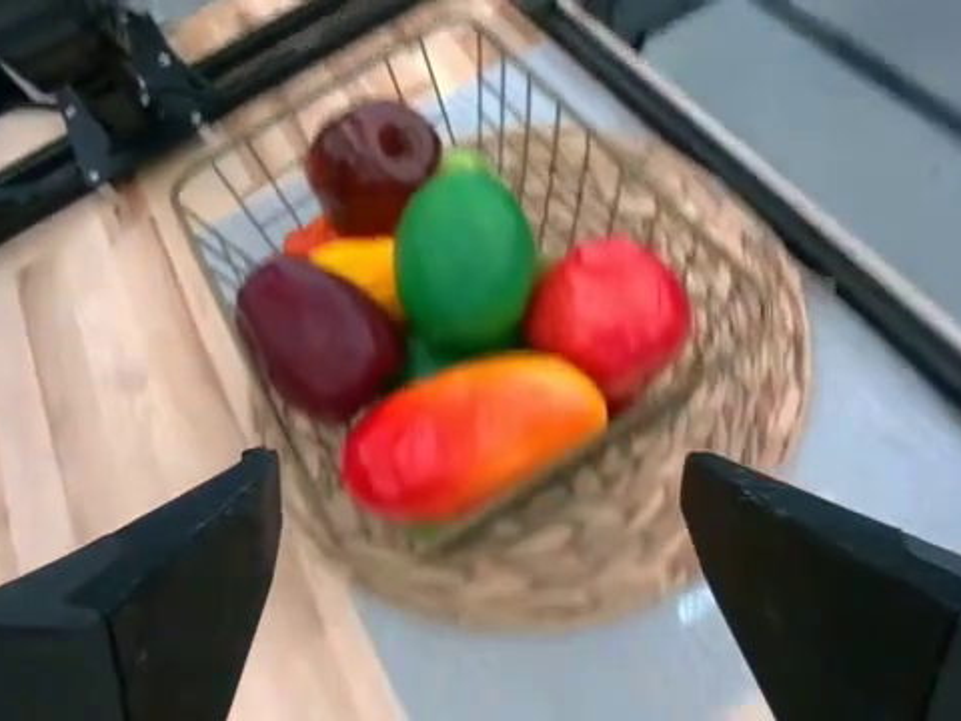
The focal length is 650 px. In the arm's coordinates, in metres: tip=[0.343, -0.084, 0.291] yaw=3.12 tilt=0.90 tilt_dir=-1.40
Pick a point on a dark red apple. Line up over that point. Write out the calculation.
Dark red apple: at (373, 163)
Where the gripper would land: (568, 654)
Gap right in the picture ≈ -0.079 m
Gap up in the picture ≈ 0.241 m
Picture right, in the arm's axes = (cos(yaw), sin(yaw)) = (cos(3.12), sin(3.12)) = (-1.000, 0.022)
Picture up, in the arm's axes = (-sin(yaw), cos(yaw)) = (-0.022, -1.000)
Move = gap right × picture right + gap up × picture up = -0.079 × (-1.000, 0.022) + 0.241 × (-0.022, -1.000) = (0.074, -0.243) m
New position = tip + move = (0.343, -0.084) + (0.074, -0.243) = (0.417, -0.327) m
Distance to move = √(0.074² + (-0.243)²) = 0.254 m
Lined up already (within 0.02 m)? 0.254 ≥ 0.02, so no
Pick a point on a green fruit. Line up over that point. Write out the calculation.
Green fruit: at (463, 253)
Where the gripper would land: (568, 654)
Gap right in the picture ≈ -0.025 m
Gap up in the picture ≈ 0.149 m
Picture right, in the arm's axes = (cos(yaw), sin(yaw)) = (cos(3.12), sin(3.12)) = (-1.000, 0.022)
Picture up, in the arm's axes = (-sin(yaw), cos(yaw)) = (-0.022, -1.000)
Move = gap right × picture right + gap up × picture up = -0.025 × (-1.000, 0.022) + 0.149 × (-0.022, -1.000) = (0.022, -0.150) m
New position = tip + move = (0.343, -0.084) + (0.022, -0.150) = (0.365, -0.234) m
Distance to move = √(0.022² + (-0.150)²) = 0.152 m
Lined up already (within 0.02 m)? 0.152 ≥ 0.02, so no
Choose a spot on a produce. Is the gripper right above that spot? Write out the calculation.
Produce: at (479, 481)
Where the gripper would land: (568, 654)
Gap right in the picture ≈ -0.026 m
Gap up in the picture ≈ 0.054 m
Picture right, in the arm's axes = (cos(yaw), sin(yaw)) = (cos(3.12), sin(3.12)) = (-1.000, 0.022)
Picture up, in the arm's axes = (-sin(yaw), cos(yaw)) = (-0.022, -1.000)
Move = gap right × picture right + gap up × picture up = -0.026 × (-1.000, 0.022) + 0.054 × (-0.022, -1.000) = (0.025, -0.055) m
New position = tip + move = (0.343, -0.084) + (0.025, -0.055) = (0.368, -0.139) m
Distance to move = √(0.025² + (-0.055)²) = 0.060 m
Lined up (within 0.02 m)? 0.060 ≥ 0.02, so no
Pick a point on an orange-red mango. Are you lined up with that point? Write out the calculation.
Orange-red mango: at (473, 433)
Where the gripper would land: (568, 654)
Gap right in the picture ≈ -0.027 m
Gap up in the picture ≈ 0.072 m
Picture right, in the arm's axes = (cos(yaw), sin(yaw)) = (cos(3.12), sin(3.12)) = (-1.000, 0.022)
Picture up, in the arm's axes = (-sin(yaw), cos(yaw)) = (-0.022, -1.000)
Move = gap right × picture right + gap up × picture up = -0.027 × (-1.000, 0.022) + 0.072 × (-0.022, -1.000) = (0.025, -0.073) m
New position = tip + move = (0.343, -0.084) + (0.025, -0.073) = (0.368, -0.157) m
Distance to move = √(0.025² + (-0.073)²) = 0.077 m
Lined up (within 0.02 m)? 0.077 ≥ 0.02, so no
